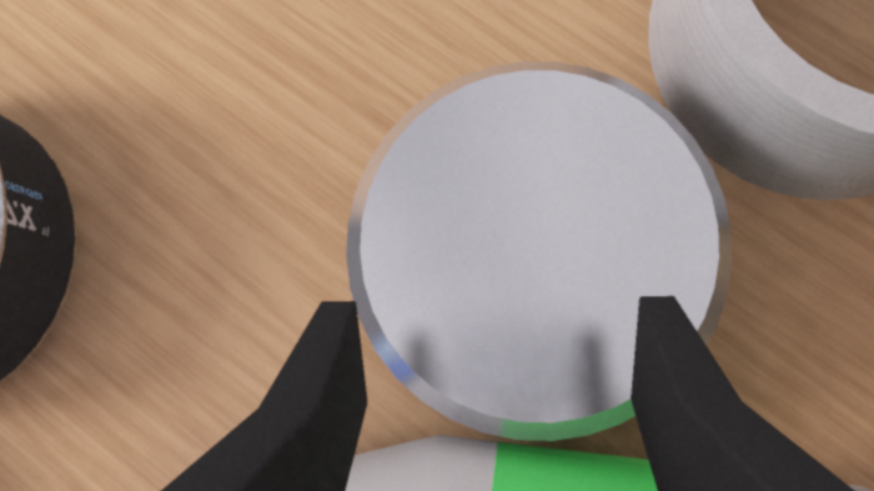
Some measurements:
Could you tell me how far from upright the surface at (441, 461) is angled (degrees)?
33°

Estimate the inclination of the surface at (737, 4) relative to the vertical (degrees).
90°

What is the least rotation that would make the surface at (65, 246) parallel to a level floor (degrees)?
90°

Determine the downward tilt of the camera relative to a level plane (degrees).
78°

